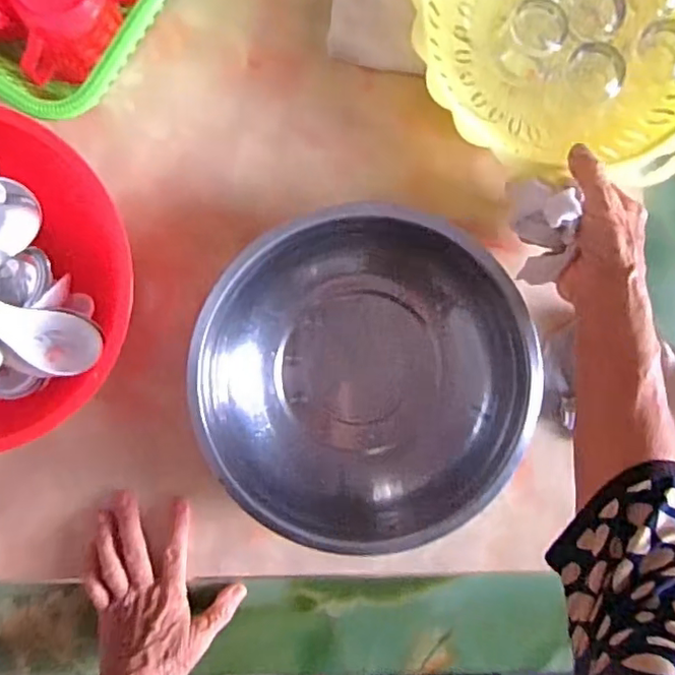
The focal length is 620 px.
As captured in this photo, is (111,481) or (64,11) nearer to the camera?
(64,11)

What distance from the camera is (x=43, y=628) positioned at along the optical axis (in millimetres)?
541

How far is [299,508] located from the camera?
1.629 ft

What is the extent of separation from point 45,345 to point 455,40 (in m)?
0.409

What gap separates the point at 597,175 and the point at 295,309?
250mm

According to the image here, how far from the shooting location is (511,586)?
54.6cm

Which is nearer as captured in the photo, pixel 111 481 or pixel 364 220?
pixel 364 220

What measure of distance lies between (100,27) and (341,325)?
0.289 m

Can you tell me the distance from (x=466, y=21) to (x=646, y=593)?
0.442m

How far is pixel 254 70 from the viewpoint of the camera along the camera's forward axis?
51.8 centimetres

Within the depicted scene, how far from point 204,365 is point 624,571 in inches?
12.19

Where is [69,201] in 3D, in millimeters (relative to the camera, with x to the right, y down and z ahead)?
(-199, -101, 457)

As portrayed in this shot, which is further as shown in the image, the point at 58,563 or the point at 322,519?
the point at 58,563

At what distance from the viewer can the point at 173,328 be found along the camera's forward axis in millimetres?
537

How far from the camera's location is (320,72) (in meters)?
0.518

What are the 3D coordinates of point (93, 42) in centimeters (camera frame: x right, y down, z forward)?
(-17.8, -21.5, 44.9)

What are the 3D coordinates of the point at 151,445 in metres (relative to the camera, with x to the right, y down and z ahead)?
(-0.164, 0.096, 0.544)

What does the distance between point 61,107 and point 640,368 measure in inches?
16.92

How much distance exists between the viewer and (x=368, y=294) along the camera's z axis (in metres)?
0.512

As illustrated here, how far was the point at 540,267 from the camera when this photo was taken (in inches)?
18.73

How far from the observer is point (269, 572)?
20.82 inches
